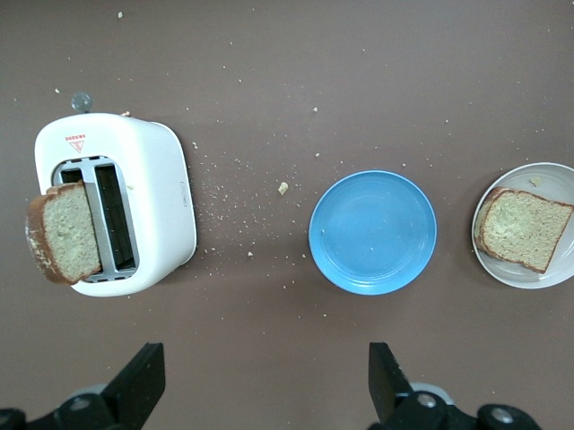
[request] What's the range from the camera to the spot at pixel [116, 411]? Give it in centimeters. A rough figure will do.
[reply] 11 centimeters
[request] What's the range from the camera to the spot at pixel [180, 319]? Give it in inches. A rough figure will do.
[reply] 24 inches
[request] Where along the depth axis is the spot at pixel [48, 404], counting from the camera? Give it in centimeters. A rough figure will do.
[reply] 63 centimeters
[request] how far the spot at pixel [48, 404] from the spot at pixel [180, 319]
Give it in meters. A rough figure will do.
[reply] 0.30 meters
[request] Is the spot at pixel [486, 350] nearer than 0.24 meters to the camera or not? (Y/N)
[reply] N
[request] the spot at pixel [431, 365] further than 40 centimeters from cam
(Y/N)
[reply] Y
